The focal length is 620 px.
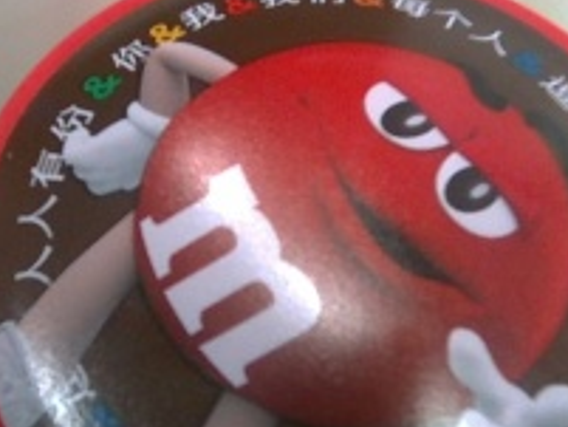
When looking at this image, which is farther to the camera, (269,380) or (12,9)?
(12,9)

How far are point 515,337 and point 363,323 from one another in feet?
0.04

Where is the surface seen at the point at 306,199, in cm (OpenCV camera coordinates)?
(0.2, -0.1, 4.8)

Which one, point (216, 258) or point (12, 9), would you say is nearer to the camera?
point (216, 258)

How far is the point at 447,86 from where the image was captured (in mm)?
53

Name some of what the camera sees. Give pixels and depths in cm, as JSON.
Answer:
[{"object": "round red lid", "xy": [340, 272], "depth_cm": 4.5}]

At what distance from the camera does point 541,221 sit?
0.05 metres

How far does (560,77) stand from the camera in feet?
0.18

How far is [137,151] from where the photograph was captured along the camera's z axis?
0.158 ft

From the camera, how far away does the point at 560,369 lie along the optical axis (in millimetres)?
43

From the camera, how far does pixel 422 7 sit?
0.06 m

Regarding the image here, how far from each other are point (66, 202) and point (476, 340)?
32 mm

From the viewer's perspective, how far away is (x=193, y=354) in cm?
4.3

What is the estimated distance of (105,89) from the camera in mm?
50

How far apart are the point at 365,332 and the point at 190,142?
0.065 ft

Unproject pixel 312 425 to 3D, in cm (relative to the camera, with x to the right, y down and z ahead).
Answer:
(0.2, 1.4, 4.2)

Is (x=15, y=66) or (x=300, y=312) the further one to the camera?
(x=15, y=66)

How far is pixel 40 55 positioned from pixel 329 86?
39 mm
